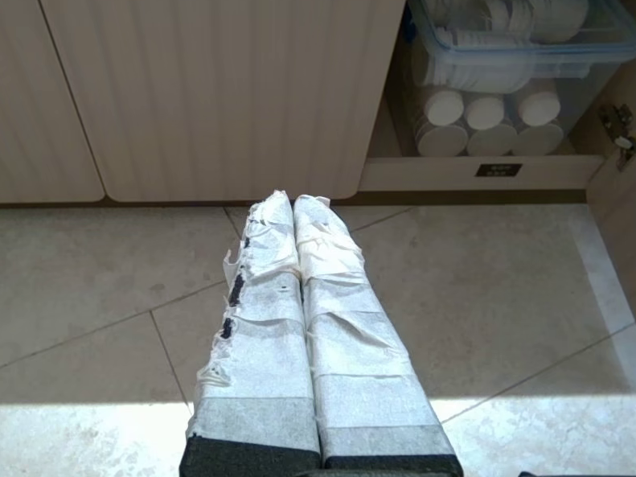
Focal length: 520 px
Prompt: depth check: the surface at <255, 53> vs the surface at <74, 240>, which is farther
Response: surface at <74, 240>

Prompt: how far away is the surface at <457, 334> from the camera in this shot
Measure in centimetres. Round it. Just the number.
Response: 85

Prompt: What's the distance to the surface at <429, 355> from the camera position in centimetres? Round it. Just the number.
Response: 82

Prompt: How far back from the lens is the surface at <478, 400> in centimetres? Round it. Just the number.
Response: 79

